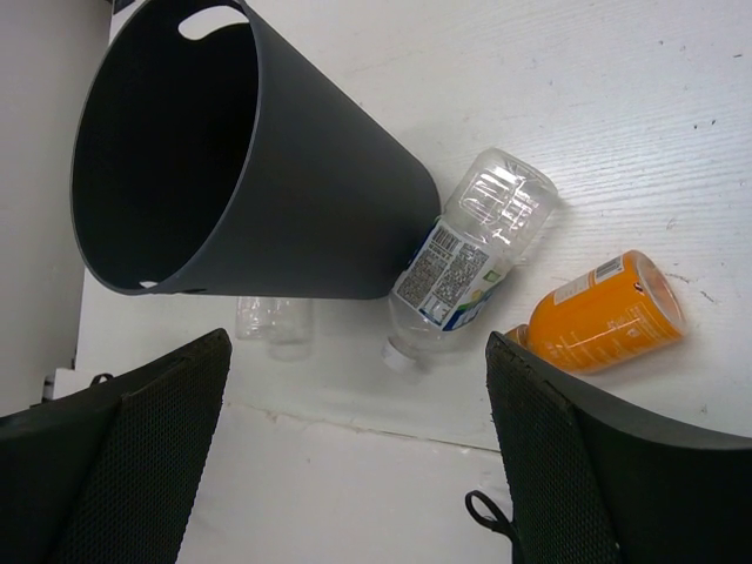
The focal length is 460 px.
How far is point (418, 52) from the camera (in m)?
0.464
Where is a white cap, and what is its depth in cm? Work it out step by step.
Position in the image: (395, 358)
Edges: (383, 346), (409, 369)
Size in the image = sqrt((409 - 383)**2 + (369 - 346)**2) = 35 px
Real size ~ 3.0 cm
Distance from the camera = focal length * real size / size in the image = 460 * 3.0 / 35 = 39.4 cm
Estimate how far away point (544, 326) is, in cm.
31.7
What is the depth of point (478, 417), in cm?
39.6
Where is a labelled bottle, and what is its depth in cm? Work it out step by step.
Position in the image: (502, 200)
Edges: (389, 365), (528, 165)
Size in the image = sqrt((528 - 389)**2 + (365 - 165)**2) = 244 px
Real size ~ 19.4 cm
Distance from the camera = focal length * real size / size in the image = 460 * 19.4 / 244 = 36.6 cm
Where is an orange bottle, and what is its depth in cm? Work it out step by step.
Position in the image: (615, 314)
Edges: (574, 281), (615, 363)
Size in the image = sqrt((615 - 574)**2 + (363 - 281)**2) = 92 px
Real size ~ 5.9 cm
Distance from the camera = focal length * real size / size in the image = 460 * 5.9 / 92 = 29.5 cm
